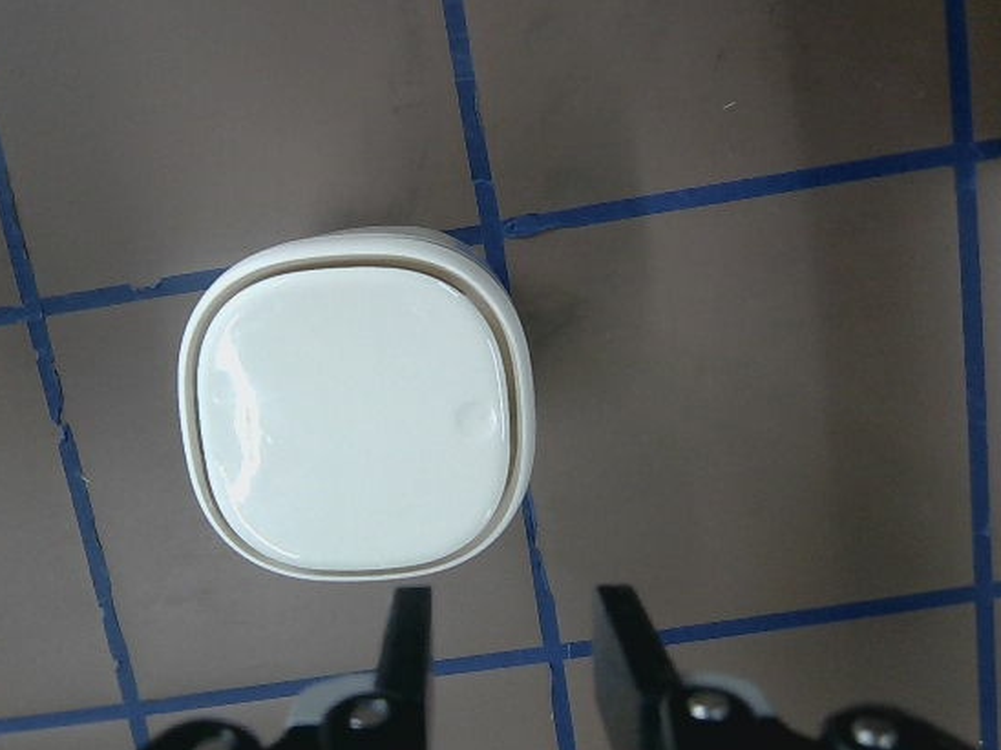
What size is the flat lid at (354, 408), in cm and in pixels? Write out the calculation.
True size ≈ 13.1 cm
Endpoints: (180, 430), (532, 386)
Size in the image = √((532 - 180)² + (430 - 386)²) = 355 px
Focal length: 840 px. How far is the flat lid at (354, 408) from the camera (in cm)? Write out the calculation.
Distance from the camera = focal length · true size / size in the image = 840 · 13.1 / 355 = 31.0 cm
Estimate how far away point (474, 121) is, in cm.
41.9
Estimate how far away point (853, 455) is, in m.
0.448
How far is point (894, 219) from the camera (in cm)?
42.3
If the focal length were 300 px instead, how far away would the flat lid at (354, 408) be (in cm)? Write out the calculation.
Distance from the camera = focal length · true size / size in the image = 300 · 13.1 / 355 = 11.1 cm
